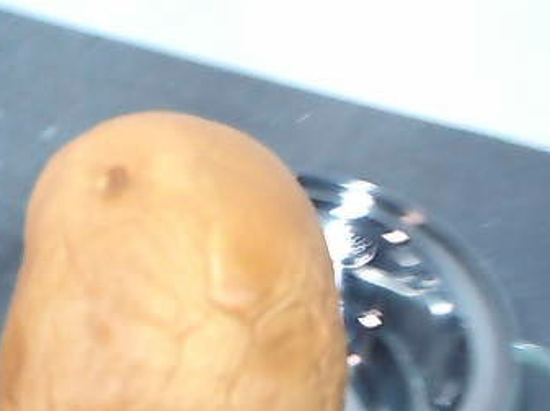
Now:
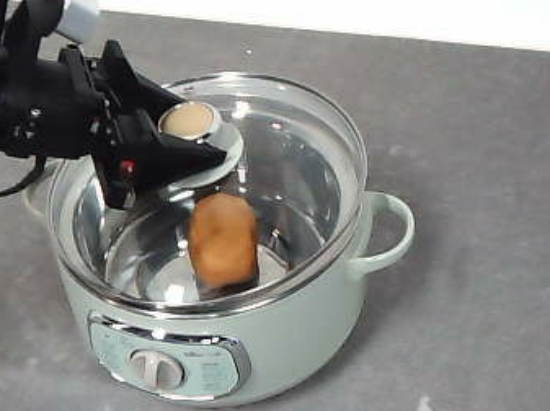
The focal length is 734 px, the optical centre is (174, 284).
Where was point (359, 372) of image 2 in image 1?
out of view
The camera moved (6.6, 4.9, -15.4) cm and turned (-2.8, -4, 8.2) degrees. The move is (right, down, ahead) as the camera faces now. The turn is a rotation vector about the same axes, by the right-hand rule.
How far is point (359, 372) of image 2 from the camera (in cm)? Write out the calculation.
Same point in image 1: out of view, so can't triangulate
Depth ≈ 58.6 cm
